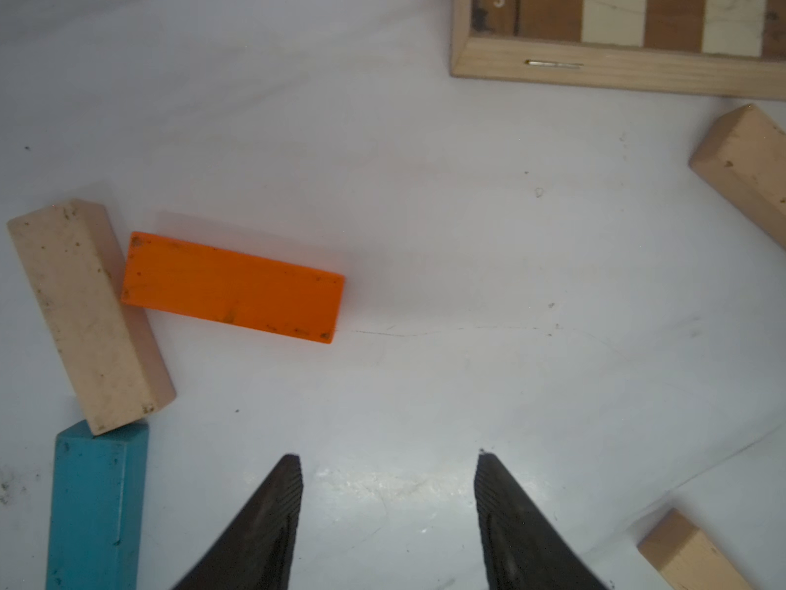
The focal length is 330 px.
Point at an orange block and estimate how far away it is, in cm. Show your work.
Pixel: (183, 277)
Edges: (126, 266), (338, 308)
Size in pixels = sqrt((338 - 126)^2 + (308 - 266)^2) = 216 px
True size: about 8.8 cm
Depth = focal length * true size / size in pixels = 330 * 8.8 / 216 = 13.4 cm
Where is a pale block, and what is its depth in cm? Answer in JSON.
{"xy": [677, 547], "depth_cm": 16.3}
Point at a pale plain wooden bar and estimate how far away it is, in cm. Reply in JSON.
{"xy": [65, 240], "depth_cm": 13.3}
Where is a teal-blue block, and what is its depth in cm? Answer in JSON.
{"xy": [98, 463], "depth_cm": 14.0}
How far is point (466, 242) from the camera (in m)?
0.16
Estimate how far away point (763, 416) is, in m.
0.18
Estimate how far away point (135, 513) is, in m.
0.15
